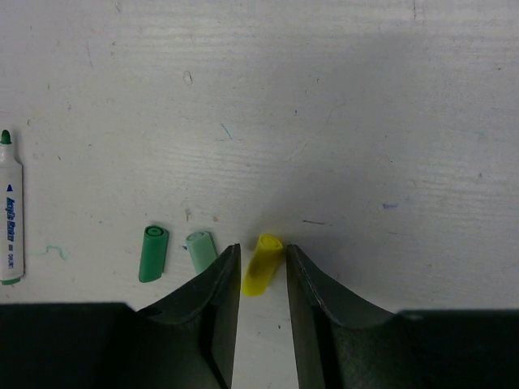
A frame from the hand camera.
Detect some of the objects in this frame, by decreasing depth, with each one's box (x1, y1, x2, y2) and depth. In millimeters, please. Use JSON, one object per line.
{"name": "white marker pen", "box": [0, 130, 24, 285], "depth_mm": 195}
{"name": "dark green marker cap", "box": [139, 225, 169, 283], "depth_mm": 164}
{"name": "light green marker cap", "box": [186, 231, 217, 274], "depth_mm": 159}

